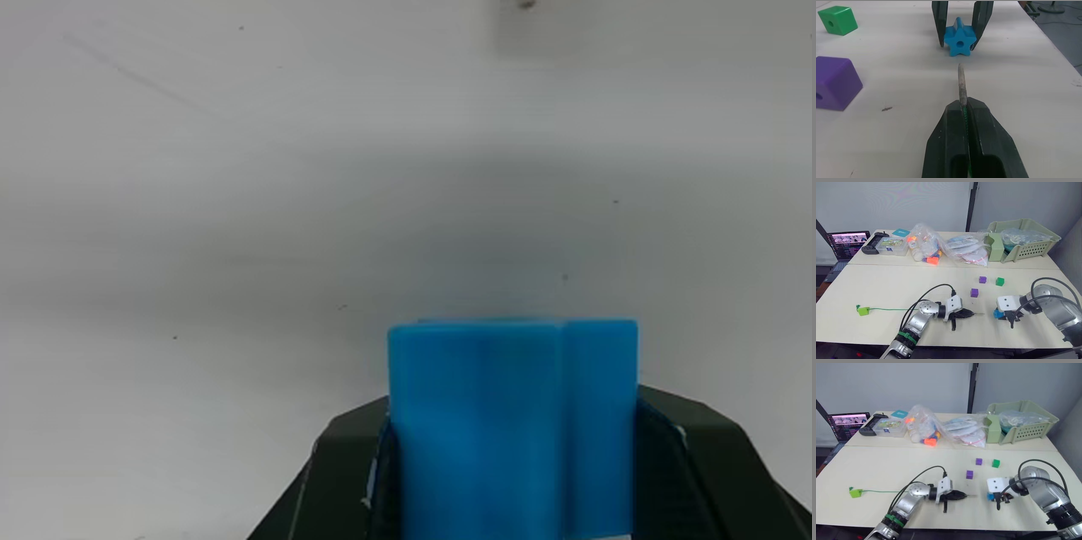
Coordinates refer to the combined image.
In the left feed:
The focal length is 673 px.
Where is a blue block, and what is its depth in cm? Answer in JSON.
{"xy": [514, 452], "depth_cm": 7.9}
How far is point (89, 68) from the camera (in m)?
0.09
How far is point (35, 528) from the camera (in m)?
0.10
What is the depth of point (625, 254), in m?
0.10
